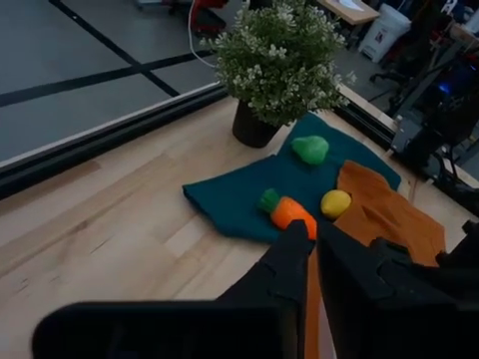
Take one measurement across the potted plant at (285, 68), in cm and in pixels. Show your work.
Real size ≈ 14.4 cm
Edge pixels: (226, 85), (333, 56)
Size in the image = √((333 - 226)² + (85 - 56)²) = 111 px
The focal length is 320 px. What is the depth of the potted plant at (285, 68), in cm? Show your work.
Distance from the camera = focal length × real size / size in the image = 320 × 14.4 / 111 = 41.5 cm
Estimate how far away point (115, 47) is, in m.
2.160
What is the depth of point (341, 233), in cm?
9.2
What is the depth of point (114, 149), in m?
0.395
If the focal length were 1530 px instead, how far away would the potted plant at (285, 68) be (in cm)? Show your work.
Distance from the camera = focal length × real size / size in the image = 1530 × 14.4 / 111 = 198.5 cm
